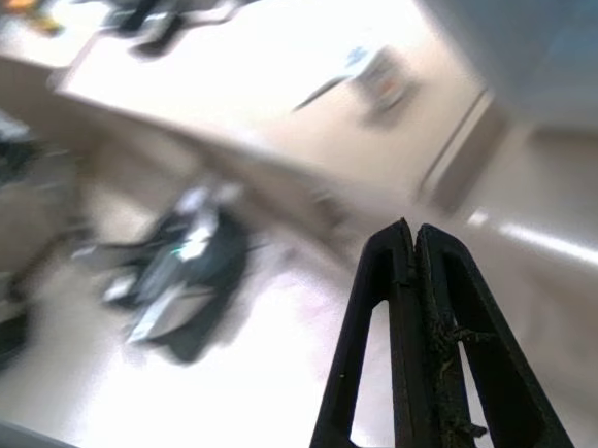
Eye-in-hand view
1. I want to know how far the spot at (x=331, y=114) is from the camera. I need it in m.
0.845 metres.
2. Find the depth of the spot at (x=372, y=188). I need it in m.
0.693 metres.
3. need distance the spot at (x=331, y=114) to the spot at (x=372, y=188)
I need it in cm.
18.4 centimetres.
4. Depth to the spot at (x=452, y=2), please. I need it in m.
0.465 metres.
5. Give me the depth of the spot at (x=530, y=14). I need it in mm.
498 millimetres.
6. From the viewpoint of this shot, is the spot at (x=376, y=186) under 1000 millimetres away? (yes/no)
Yes.
